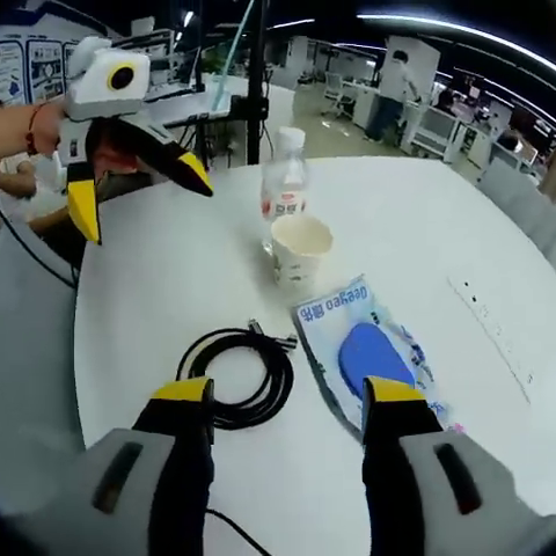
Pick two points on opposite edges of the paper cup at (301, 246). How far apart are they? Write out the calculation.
Physical span ≈ 8.7 cm
Edges: (301, 214), (301, 286)
Apparent span = 286 - 214 = 72 px
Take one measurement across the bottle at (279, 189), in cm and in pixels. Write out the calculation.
Physical span ≈ 5.4 cm
Edges: (261, 189), (306, 189)
Apparent span = 306 - 261 = 45 px
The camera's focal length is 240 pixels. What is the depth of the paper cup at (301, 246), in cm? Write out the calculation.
Depth = focal length * physical span / apparent span = 240 * 8.7 / 72 = 29.0 cm
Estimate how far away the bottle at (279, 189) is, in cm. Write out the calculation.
Depth = focal length * physical span / apparent span = 240 * 5.4 / 45 = 28.8 cm
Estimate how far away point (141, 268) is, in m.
0.32
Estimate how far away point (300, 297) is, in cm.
31.1
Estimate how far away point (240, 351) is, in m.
0.26
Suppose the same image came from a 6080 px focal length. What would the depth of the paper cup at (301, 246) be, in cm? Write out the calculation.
Depth = focal length * physical span / apparent span = 6080 * 8.7 / 72 = 734.7 cm
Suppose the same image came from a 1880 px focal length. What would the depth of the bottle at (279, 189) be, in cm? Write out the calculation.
Depth = focal length * physical span / apparent span = 1880 * 5.4 / 45 = 225.6 cm
